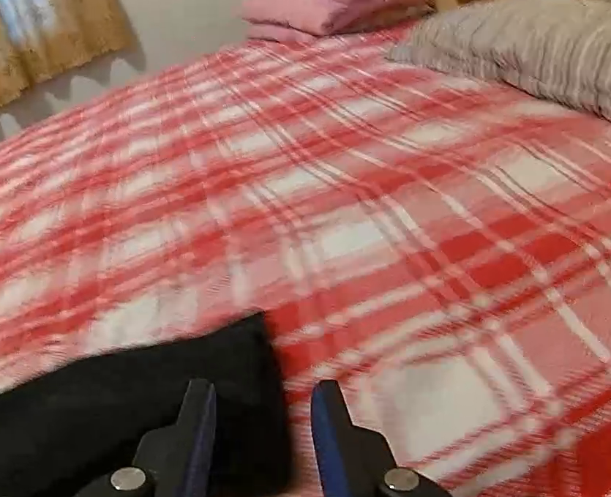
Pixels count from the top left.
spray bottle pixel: not visible
